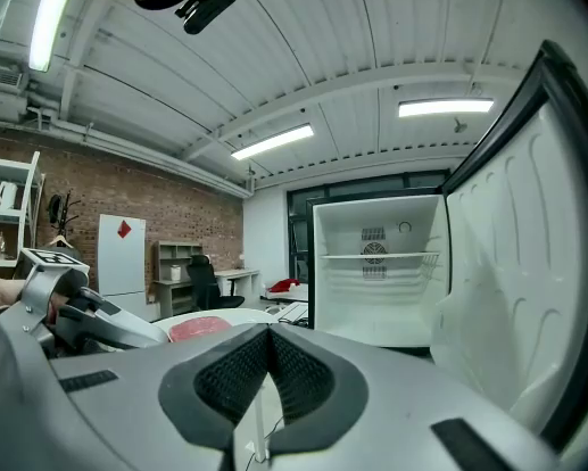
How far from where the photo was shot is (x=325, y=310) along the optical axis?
0.599m

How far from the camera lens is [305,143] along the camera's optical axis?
108.01 inches

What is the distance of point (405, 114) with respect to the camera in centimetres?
152.5

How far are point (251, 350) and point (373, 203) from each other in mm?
500

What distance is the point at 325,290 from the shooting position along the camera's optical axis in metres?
0.613

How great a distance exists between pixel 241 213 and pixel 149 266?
2622mm

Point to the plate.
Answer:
[198,323]

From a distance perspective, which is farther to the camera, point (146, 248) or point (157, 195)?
point (157, 195)

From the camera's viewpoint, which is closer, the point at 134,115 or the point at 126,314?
the point at 126,314

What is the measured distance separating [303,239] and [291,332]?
154.26 inches

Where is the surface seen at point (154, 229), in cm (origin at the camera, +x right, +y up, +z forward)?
(-219.3, 11.0, 216.9)

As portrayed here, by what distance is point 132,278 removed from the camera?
1375mm

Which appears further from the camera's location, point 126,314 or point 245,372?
point 126,314

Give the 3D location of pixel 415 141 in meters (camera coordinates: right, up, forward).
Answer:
(2.181, 1.631, 2.539)

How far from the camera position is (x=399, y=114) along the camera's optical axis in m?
1.542

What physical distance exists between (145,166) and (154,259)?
1.535 metres

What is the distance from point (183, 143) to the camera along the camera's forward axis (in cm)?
229.2

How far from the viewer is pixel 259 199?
412.9cm
